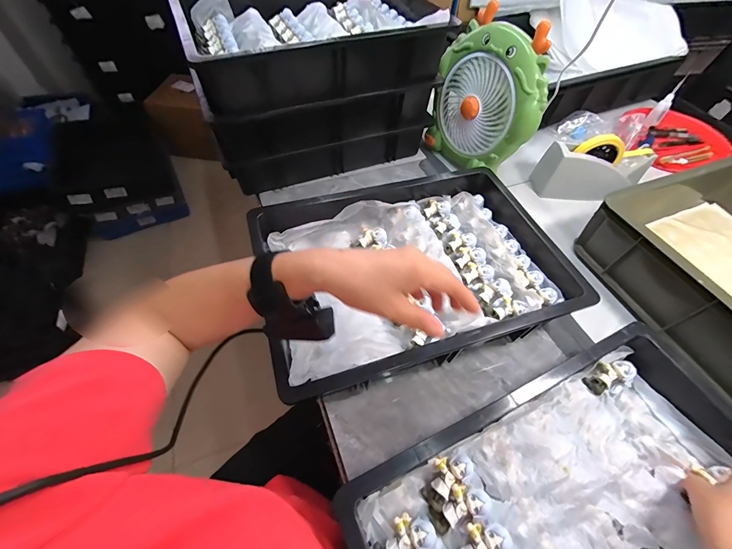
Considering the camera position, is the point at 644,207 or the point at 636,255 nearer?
the point at 636,255

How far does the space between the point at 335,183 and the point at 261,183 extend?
0.543 feet

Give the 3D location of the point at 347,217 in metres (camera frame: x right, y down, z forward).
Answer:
(-0.034, -0.102, 0.569)

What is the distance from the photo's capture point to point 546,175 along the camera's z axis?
0.669 m

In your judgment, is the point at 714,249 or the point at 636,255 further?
the point at 714,249

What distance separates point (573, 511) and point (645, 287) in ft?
1.212

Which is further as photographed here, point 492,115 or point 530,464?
point 492,115

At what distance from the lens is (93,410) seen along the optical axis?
211mm

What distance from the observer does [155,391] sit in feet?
0.822

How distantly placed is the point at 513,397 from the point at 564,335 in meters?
0.220

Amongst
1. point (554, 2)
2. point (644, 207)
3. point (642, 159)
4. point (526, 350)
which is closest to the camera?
point (526, 350)

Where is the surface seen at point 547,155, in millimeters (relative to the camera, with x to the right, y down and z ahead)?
(391, -256, 681)

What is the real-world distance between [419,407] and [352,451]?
10.6 cm

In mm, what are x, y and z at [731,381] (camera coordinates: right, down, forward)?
(514, 150, 444)

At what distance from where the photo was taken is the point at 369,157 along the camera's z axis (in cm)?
73.5

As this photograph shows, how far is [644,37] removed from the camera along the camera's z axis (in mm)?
890

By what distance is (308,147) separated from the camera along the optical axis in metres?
0.661

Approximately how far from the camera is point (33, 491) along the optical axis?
6.18 inches

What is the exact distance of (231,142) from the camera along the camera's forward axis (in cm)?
58.9

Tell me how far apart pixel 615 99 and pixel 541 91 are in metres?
0.547

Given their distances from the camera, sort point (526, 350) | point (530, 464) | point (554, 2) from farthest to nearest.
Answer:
point (554, 2)
point (526, 350)
point (530, 464)

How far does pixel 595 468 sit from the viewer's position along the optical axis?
0.369 metres

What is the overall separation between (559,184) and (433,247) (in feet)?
1.212
